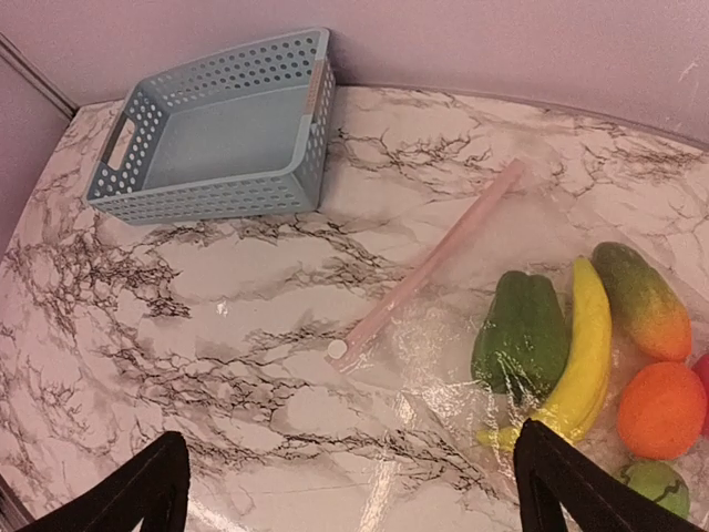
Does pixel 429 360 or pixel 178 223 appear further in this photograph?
pixel 178 223

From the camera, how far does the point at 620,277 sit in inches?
9.58

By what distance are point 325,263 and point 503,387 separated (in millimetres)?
196

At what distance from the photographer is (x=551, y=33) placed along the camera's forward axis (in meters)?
0.293

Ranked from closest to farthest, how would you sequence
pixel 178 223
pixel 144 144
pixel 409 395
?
pixel 409 395 < pixel 178 223 < pixel 144 144

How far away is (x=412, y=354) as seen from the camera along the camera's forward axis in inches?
12.28

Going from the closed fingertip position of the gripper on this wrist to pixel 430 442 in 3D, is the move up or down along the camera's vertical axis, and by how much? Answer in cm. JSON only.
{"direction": "down", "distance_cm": 9.4}

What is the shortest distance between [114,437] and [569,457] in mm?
450

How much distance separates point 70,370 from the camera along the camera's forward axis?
0.400 m

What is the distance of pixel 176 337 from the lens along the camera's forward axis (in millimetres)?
376

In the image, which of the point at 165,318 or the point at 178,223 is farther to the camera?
the point at 178,223

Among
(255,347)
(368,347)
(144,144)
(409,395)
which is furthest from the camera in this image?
(144,144)

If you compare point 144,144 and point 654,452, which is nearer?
point 654,452

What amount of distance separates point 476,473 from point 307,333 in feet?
0.631

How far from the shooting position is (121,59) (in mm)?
503

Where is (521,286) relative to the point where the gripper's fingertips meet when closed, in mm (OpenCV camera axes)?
(128, -35, 166)

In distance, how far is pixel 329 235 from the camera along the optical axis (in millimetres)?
372

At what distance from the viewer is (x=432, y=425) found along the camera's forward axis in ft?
0.941

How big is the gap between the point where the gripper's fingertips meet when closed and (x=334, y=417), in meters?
0.230

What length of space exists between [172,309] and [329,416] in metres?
0.209

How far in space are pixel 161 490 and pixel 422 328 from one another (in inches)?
10.41

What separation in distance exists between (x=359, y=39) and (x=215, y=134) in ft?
0.728

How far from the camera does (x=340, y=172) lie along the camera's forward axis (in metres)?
0.396

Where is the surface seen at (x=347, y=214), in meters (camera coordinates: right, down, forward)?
(0.002, -0.048, 0.375)

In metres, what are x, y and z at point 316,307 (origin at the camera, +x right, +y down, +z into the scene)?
(-0.027, 0.041, 0.349)

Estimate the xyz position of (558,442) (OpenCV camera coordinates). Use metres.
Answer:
(0.053, 0.045, 0.078)

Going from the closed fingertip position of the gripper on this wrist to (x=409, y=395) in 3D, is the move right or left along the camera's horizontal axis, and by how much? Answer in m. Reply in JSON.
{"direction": "right", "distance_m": 0.052}
